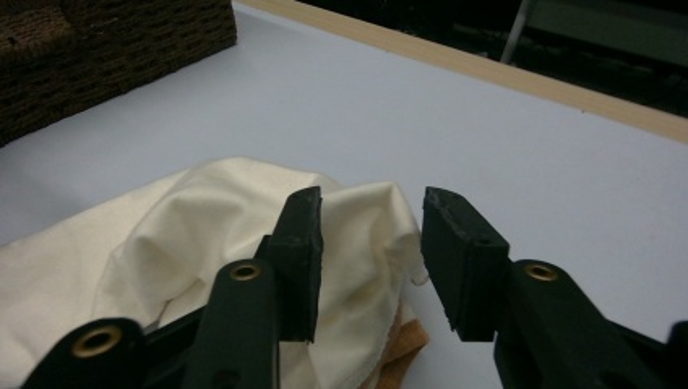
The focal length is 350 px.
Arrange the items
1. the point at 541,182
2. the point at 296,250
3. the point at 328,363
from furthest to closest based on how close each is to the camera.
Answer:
the point at 541,182
the point at 328,363
the point at 296,250

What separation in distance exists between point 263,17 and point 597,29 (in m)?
1.367

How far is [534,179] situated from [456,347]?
0.145 metres

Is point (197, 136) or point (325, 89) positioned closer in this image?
point (197, 136)

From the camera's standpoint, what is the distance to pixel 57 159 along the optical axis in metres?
0.261

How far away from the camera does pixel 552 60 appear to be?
1.681 meters

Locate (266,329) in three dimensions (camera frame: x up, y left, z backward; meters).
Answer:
(-0.021, 0.012, -0.055)

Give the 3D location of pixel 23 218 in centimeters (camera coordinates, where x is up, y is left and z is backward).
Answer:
(-1.5, 20.5, -22.4)

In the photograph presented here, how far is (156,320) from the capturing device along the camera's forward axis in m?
0.137

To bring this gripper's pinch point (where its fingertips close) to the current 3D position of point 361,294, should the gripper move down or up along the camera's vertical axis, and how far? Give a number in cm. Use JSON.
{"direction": "down", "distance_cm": 3.1}

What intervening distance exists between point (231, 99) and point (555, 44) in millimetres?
1893

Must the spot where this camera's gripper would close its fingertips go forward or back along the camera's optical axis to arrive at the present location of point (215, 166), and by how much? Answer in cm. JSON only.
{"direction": "forward", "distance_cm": 4.5}

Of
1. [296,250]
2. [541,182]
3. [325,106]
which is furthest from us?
[325,106]

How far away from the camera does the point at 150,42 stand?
1.044 ft

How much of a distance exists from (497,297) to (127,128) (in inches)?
12.13

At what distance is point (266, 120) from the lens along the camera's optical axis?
0.976 ft

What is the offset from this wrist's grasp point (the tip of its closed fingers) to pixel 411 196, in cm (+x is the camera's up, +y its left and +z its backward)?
(0.4, -3.8, -12.9)

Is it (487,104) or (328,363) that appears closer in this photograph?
(328,363)

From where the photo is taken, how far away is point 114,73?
0.306 metres

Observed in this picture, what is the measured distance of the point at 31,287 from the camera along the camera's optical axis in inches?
6.56

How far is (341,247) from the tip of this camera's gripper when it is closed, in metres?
0.022

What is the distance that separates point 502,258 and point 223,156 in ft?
0.766

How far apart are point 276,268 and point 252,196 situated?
0.254 ft

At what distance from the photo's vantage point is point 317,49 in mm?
387

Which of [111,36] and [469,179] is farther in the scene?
[111,36]

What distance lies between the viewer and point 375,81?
0.342 metres

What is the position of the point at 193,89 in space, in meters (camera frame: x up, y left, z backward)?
(0.097, 0.139, -0.327)
